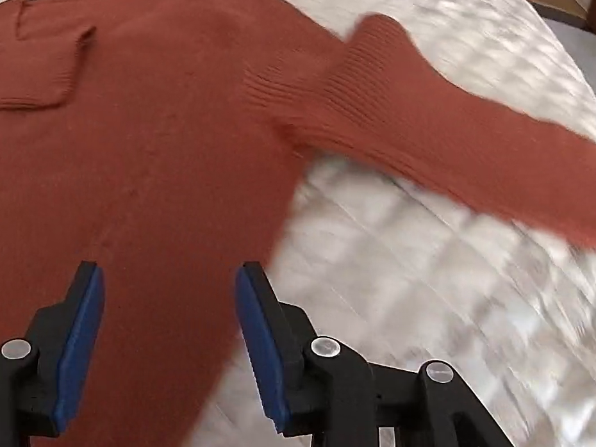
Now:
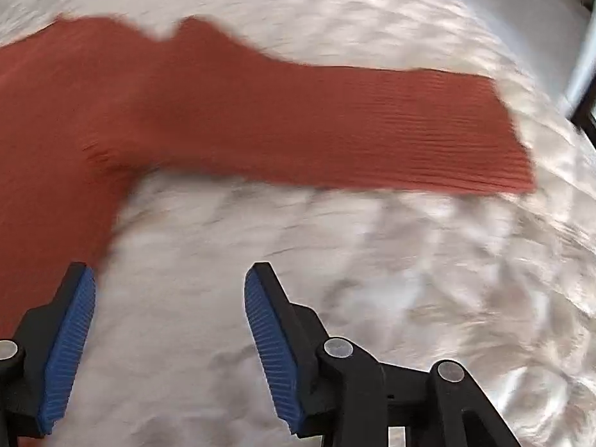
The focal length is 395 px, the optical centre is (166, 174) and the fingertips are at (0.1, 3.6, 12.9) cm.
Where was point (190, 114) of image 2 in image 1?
[378, 112]
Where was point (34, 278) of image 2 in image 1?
[194, 246]
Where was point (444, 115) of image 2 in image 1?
[567, 169]
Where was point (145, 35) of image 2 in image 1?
[308, 17]
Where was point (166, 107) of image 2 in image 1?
[357, 98]
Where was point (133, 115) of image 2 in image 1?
[322, 97]
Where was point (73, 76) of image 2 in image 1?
[230, 39]
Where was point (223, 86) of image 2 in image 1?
[406, 92]
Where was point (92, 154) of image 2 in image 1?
[278, 126]
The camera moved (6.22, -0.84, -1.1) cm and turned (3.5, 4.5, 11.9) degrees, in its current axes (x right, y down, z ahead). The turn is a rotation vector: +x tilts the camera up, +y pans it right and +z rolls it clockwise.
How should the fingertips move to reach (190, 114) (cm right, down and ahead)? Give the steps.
In image 1: (378, 112)
Lens distortion: too large to triangulate
Depth by eye ≈ 17.3 cm
Right of the camera = (x - centre x) × depth / focal length = (190 - 166) × 17.3 / 395 = 1.1 cm
Down from the camera = (y - centre y) × depth / focal length = (114 - 174) × 17.3 / 395 = -2.6 cm
Offset = (right, down, depth) - fingertips = (1.1, -2.6, 17.3) - (0.1, 3.6, 12.9) = (1.0, -6.2, 4.4) cm
Between the fingers? no
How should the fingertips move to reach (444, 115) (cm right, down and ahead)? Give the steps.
In image 1: (567, 169)
Lens distortion: too large to triangulate
Depth by eye ≈ 14.9 cm
Right of the camera ≈ 12.9 cm
Down from the camera ≈ -2.7 cm
Offset = (right, down, depth) - fingertips = (12.9, -2.7, 14.9) - (0.1, 3.6, 12.9) = (12.8, -6.3, 2.0) cm
Between the fingers? no
